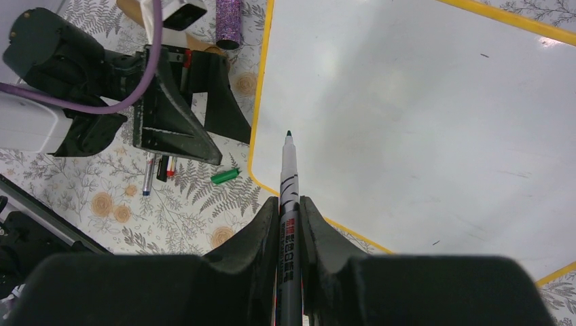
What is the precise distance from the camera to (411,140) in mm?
269

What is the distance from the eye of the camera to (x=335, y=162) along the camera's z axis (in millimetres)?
326

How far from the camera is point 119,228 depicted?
0.463 m

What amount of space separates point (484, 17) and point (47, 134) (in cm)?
39.9

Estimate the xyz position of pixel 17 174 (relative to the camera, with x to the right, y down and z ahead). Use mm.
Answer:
(-474, 14, 504)

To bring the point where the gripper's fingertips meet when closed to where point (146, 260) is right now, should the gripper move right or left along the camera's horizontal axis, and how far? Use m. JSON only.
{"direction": "left", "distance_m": 0.016}

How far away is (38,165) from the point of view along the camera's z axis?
499 mm

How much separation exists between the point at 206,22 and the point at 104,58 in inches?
8.28

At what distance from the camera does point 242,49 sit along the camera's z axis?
18.07 inches

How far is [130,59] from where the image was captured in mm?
333

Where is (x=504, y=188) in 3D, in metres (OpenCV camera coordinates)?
(0.188, 0.019, 0.256)

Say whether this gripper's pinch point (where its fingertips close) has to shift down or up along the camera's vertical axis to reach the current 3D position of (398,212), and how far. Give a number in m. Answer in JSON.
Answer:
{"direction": "down", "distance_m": 0.034}

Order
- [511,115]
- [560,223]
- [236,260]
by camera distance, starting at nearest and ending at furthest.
[236,260]
[511,115]
[560,223]

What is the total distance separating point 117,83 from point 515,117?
0.382 meters

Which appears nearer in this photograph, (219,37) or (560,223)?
(560,223)

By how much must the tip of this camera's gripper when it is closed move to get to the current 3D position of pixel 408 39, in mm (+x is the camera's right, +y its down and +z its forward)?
(90, -114, 72)

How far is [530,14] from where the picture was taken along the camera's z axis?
0.397 metres

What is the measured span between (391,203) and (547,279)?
0.165 meters

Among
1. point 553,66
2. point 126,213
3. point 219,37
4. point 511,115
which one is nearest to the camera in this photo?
point 553,66

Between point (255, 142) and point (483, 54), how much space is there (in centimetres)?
24.4

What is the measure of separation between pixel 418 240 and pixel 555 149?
0.534 feet

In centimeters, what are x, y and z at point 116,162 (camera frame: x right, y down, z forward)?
(-28.4, -0.6, 47.5)

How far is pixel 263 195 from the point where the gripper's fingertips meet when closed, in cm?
28.6

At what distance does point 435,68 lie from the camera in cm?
22.5

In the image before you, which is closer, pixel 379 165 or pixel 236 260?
pixel 236 260

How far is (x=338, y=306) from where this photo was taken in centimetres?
4.8

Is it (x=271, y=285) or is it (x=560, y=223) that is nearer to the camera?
(x=271, y=285)
